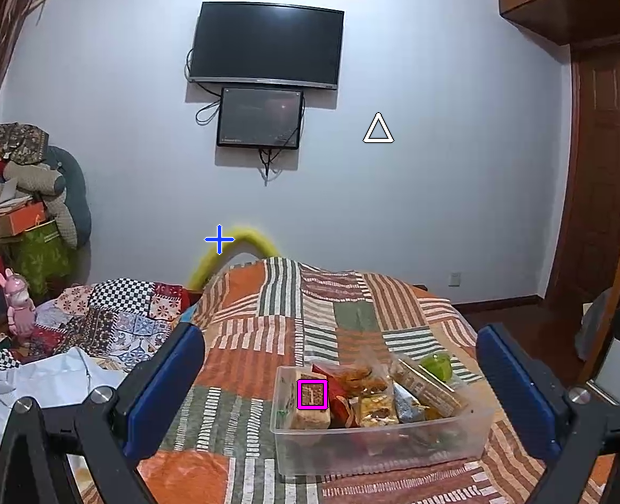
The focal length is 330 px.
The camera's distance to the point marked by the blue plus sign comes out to 1.7 m.
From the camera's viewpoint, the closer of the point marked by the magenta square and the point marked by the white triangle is the point marked by the magenta square.
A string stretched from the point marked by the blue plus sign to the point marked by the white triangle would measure 1.0 m.
